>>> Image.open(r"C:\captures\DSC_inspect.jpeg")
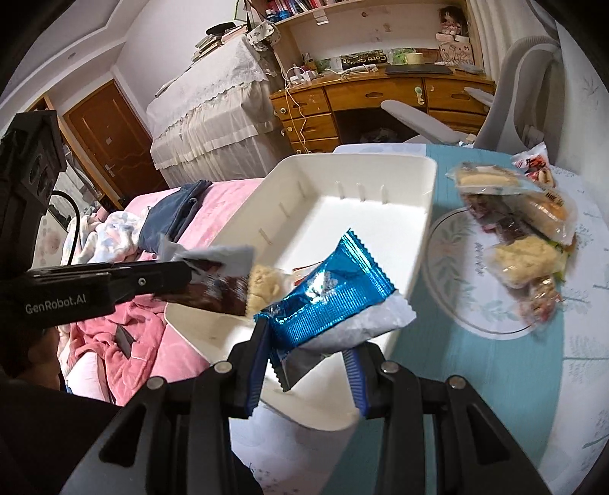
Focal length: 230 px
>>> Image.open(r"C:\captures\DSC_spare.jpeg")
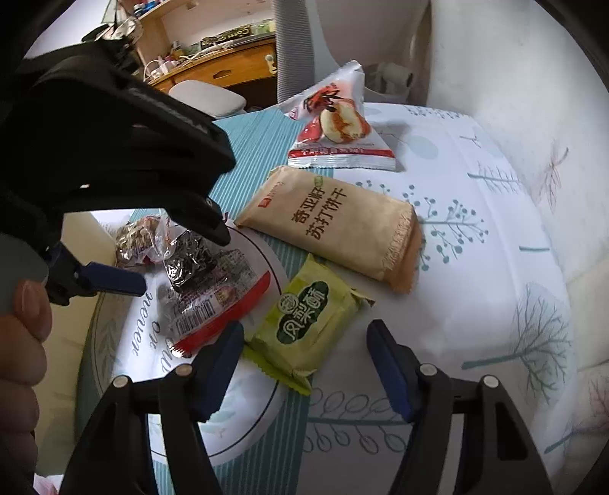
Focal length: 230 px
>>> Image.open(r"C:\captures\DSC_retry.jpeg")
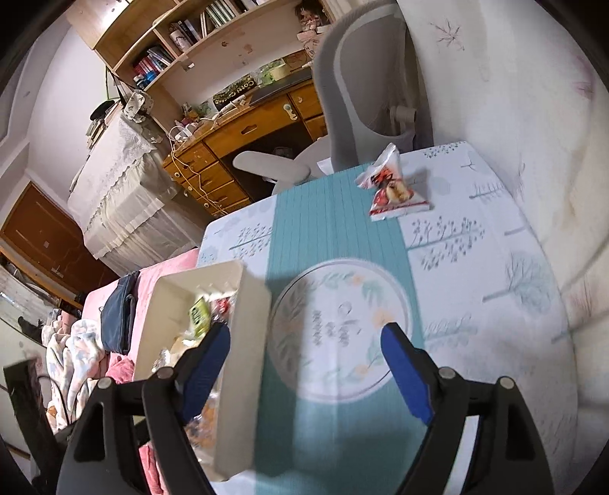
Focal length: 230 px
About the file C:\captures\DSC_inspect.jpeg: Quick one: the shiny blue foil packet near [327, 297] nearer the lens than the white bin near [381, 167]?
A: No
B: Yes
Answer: B
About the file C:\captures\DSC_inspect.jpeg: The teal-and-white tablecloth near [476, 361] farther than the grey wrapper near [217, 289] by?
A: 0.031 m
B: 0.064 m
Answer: A
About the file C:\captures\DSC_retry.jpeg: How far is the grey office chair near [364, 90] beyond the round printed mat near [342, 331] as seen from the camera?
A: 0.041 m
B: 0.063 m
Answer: B
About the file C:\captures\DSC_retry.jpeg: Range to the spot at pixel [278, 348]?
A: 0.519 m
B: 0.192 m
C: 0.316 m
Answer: C
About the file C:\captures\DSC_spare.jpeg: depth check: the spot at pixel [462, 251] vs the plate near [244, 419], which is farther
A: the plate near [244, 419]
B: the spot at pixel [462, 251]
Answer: B
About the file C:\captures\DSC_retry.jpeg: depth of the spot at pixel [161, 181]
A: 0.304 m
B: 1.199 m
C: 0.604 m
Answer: B
